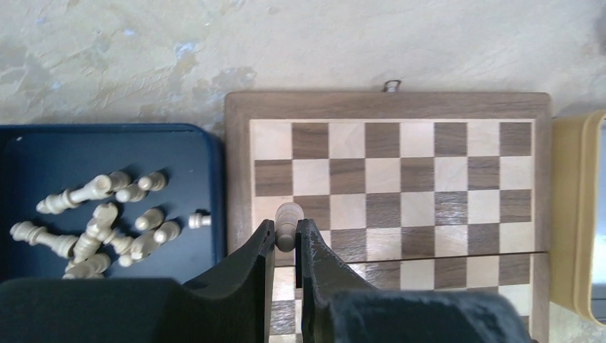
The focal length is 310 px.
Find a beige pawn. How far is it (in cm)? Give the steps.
Location: (152, 182)
Edge pixels: (140, 188), (165, 177)
Size in pixels = √((165 − 140)² + (188 − 177)²) = 27 px
True size ≈ 2.3 cm
Distance = focal length × true size ÷ size in pixels = 310 × 2.3 ÷ 27 = 26.4 cm
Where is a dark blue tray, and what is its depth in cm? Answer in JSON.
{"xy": [56, 155], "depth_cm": 25.6}
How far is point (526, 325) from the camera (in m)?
0.279
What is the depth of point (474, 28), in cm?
29.0
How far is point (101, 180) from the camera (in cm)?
23.2
